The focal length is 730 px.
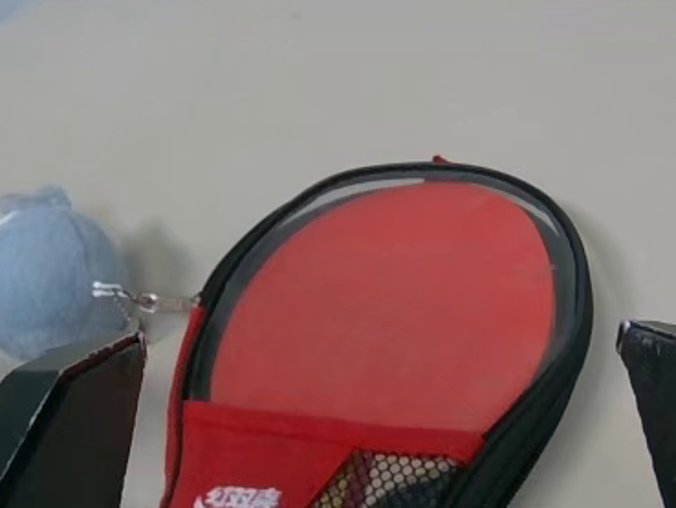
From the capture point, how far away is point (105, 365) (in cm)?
8.6

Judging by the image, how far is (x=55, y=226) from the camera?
1.073 ft

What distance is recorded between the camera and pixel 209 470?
25.2 centimetres

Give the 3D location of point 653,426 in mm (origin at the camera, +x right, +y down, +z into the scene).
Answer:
(41, 23, 96)

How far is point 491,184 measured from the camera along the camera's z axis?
327 millimetres

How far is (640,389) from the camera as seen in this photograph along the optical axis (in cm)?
9.9

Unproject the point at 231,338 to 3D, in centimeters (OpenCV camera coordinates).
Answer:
(-4.6, 3.6, 30.6)

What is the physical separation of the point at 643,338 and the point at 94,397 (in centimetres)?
7.2

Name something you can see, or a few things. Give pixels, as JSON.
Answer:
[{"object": "small metal ring", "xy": [145, 301]}]

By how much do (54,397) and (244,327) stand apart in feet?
0.777

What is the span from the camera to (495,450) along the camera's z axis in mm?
229

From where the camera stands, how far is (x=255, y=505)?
0.236 metres

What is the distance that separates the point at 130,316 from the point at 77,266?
1.41 inches

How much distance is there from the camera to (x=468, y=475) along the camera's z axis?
22.4cm

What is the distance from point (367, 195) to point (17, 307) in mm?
168
